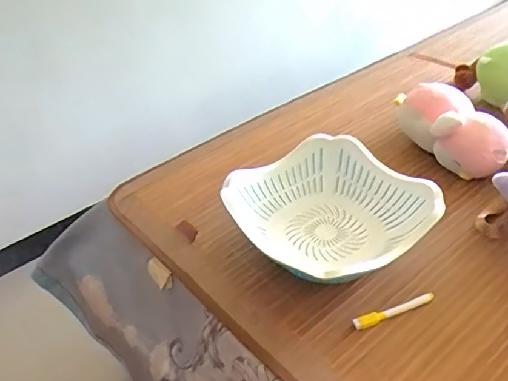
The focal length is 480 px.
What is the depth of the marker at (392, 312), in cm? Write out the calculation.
Edge pixels: (353, 325), (433, 298)
Actual size parallel to the image plane ≈ 10.8 cm
Size in the image = √((433 − 353)² + (325 − 298)²) = 84 px
Distance = focal length × actual size / size in the image = 480 × 10.8 / 84 = 61.7 cm
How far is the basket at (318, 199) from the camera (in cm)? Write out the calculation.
Edge pixels: (224, 204), (445, 204)
Actual size parallel to the image plane ≈ 32.4 cm
Size in the image = 445 − 224 = 221 px
Distance = focal length × actual size / size in the image = 480 × 32.4 / 221 = 70.4 cm
